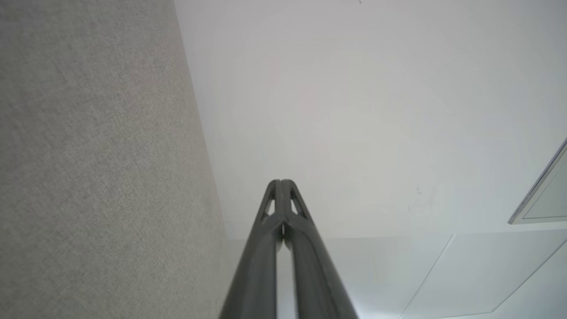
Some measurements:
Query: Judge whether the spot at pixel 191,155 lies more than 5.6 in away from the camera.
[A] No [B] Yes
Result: B
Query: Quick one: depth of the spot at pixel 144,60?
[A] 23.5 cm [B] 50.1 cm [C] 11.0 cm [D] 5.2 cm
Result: A
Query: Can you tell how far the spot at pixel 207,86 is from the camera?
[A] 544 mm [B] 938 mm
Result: A
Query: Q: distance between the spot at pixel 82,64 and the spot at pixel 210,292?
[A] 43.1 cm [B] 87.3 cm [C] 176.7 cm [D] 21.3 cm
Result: A
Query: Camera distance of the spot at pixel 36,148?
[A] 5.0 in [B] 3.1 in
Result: A
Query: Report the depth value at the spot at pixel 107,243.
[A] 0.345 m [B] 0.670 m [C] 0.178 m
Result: C
